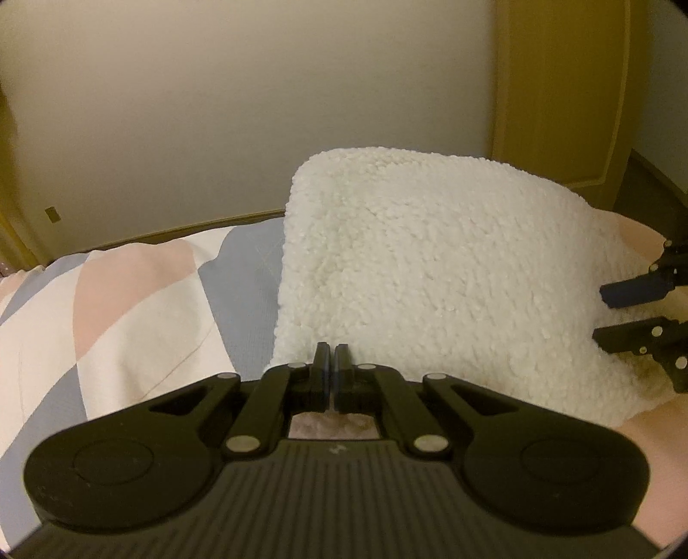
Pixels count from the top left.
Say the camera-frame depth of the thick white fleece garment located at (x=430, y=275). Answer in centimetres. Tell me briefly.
Depth: 16.3 centimeters.

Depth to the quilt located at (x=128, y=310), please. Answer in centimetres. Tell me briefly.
Approximately 21.8 centimeters.

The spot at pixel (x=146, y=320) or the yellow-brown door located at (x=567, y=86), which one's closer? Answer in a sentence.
It's the spot at pixel (x=146, y=320).

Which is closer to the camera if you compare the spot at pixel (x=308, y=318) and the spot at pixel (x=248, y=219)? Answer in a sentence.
Pretty sure it's the spot at pixel (x=308, y=318).

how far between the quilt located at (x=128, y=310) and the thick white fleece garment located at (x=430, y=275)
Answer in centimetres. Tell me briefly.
Somewhere around 22.6 centimeters.

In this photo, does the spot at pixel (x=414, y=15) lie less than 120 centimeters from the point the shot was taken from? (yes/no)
yes

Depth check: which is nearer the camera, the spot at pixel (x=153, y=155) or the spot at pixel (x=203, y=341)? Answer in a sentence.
The spot at pixel (x=203, y=341) is in front.

